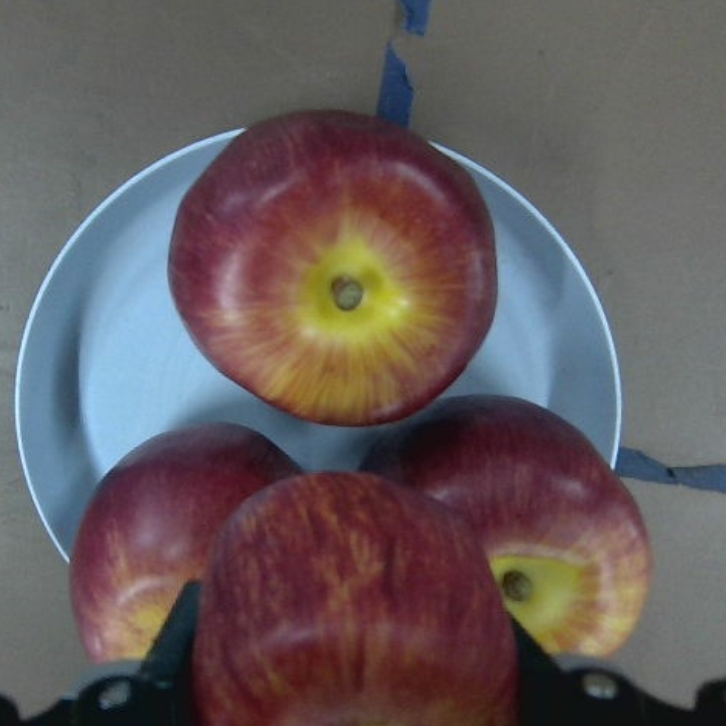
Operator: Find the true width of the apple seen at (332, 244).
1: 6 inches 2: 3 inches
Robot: 2
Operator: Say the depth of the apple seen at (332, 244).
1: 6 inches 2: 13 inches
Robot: 1
